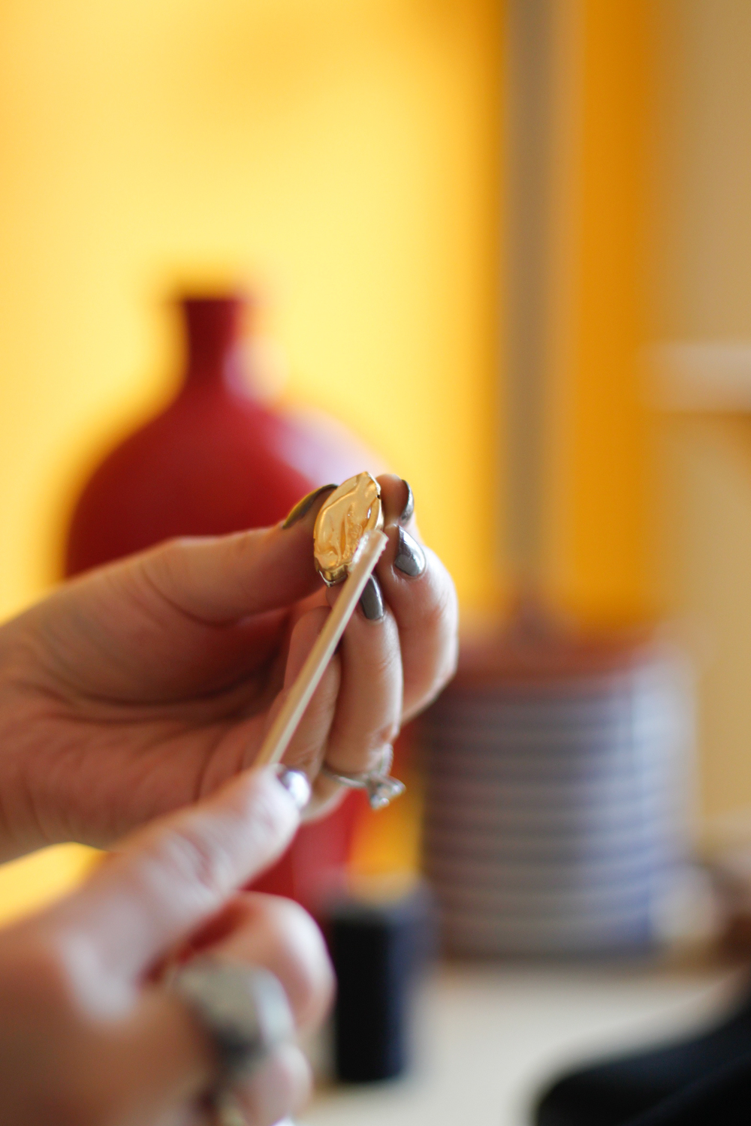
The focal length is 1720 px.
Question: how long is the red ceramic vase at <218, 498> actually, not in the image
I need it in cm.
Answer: 26.0 centimeters

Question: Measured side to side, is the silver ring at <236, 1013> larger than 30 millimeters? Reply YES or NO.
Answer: NO

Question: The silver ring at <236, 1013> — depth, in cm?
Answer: 37.2 centimeters

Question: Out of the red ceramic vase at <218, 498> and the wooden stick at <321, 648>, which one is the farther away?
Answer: the red ceramic vase

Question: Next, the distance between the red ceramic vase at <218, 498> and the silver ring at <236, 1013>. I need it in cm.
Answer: 36.1 centimeters

